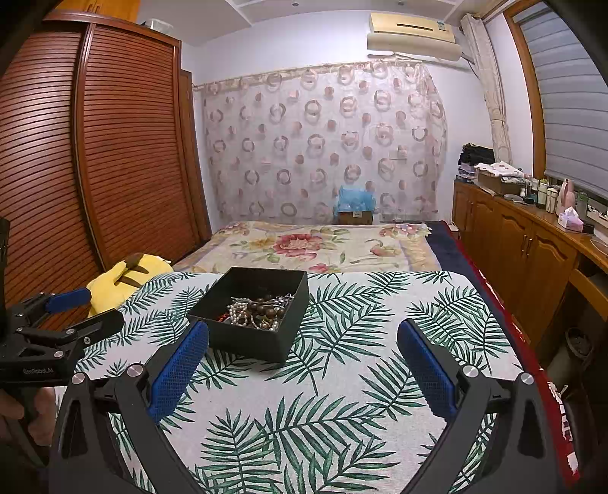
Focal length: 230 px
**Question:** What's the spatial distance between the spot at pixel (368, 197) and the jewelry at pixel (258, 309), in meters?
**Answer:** 1.907 m.

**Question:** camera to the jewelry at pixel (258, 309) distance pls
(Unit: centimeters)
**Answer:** 29.8 cm.

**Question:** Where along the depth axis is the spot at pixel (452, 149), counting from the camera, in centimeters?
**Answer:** 167.6 cm.

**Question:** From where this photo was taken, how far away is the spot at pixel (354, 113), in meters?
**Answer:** 1.744 m.

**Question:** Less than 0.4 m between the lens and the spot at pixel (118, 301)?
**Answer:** No.

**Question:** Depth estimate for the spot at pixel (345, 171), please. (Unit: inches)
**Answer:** 78.8 in.

